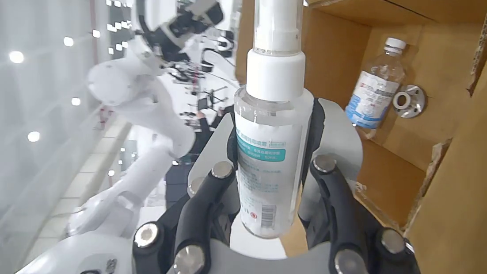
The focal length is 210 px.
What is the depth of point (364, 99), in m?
0.367
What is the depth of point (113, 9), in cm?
655.9
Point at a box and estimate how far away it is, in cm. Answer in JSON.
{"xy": [470, 177], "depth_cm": 12.2}
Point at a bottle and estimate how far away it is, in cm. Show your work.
Position in the image: (274, 106)
Endpoints: (234, 107), (312, 107)
Size in pixels = 312 − 234 = 78 px
Physical size ≈ 3.6 cm
Depth = focal length × physical size ÷ size in pixels = 210 × 3.6 ÷ 78 = 9.7 cm
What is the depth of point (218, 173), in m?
0.084
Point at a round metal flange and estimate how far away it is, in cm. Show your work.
Position in the image: (409, 101)
Endpoints: (393, 101), (426, 101)
Size in pixels = 426 − 393 = 33 px
Physical size ≈ 5.0 cm
Depth = focal length × physical size ÷ size in pixels = 210 × 5.0 ÷ 33 = 31.8 cm
